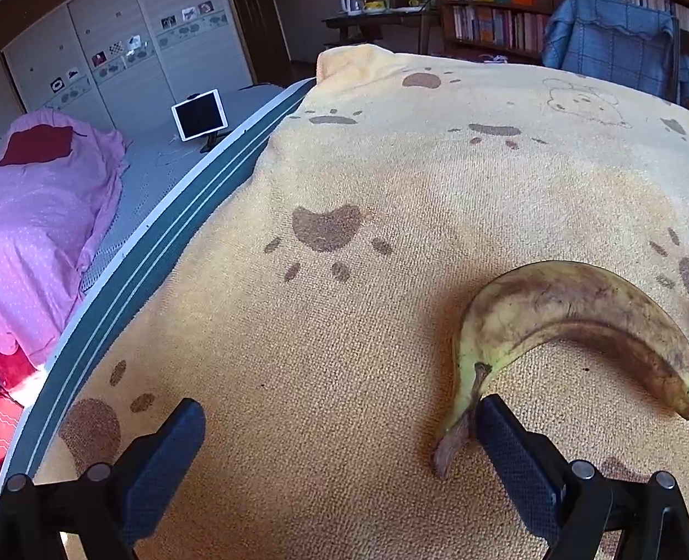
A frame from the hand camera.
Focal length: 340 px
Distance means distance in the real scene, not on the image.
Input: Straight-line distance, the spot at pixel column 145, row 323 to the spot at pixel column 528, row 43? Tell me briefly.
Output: Just about 1.92 meters.
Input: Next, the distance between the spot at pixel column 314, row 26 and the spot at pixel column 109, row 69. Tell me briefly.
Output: Roughly 2.43 meters.
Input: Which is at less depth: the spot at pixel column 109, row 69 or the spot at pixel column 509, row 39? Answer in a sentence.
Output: I'd say the spot at pixel column 509, row 39.
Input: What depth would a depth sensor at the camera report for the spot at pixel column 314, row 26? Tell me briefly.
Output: Estimated at 3.34 meters.
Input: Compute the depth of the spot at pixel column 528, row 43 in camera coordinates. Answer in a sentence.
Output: It's 1.22 meters away.
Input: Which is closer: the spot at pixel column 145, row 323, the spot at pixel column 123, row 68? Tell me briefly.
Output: The spot at pixel column 145, row 323, it seems.
